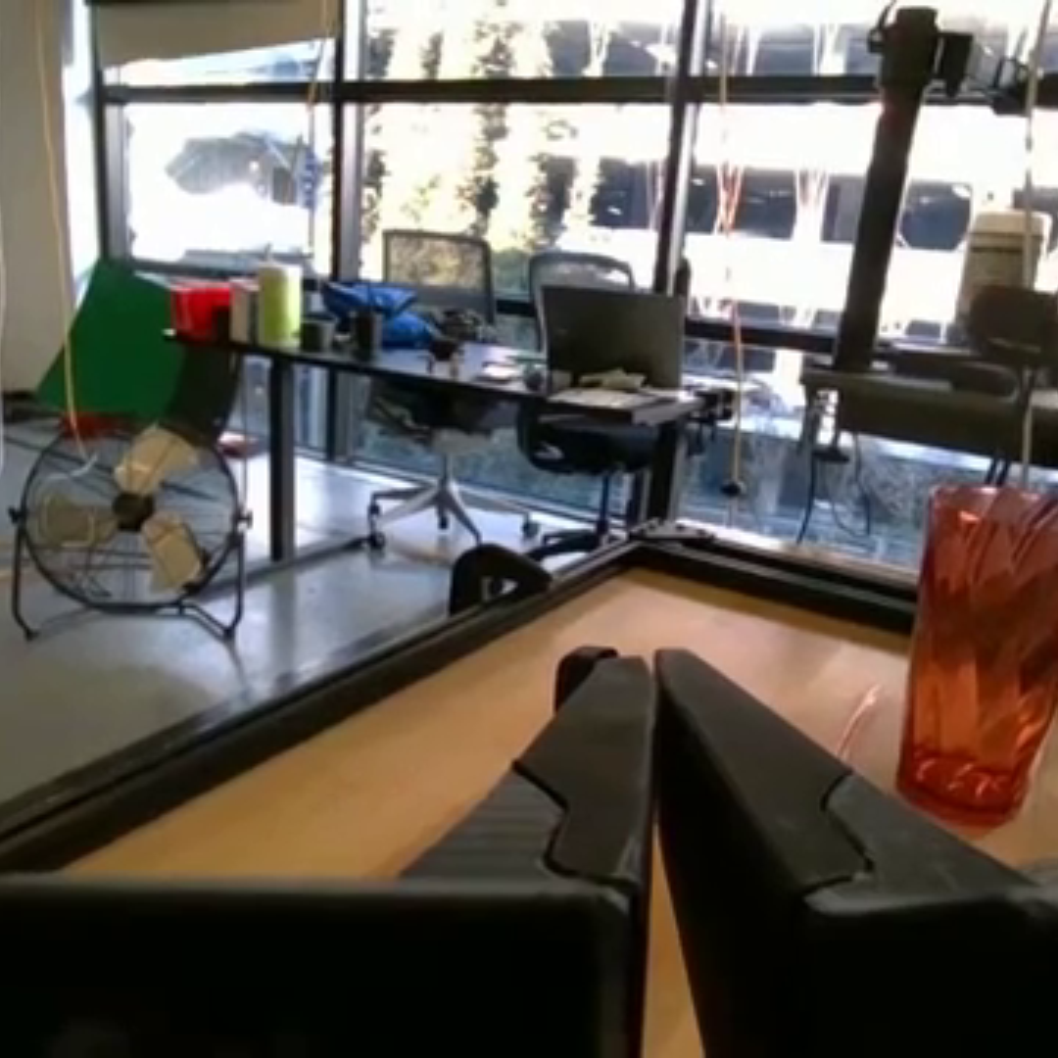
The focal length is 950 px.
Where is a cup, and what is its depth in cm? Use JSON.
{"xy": [1021, 553], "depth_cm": 45.7}
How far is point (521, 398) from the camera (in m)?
2.115
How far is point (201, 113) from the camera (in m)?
4.075
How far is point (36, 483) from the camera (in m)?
2.540
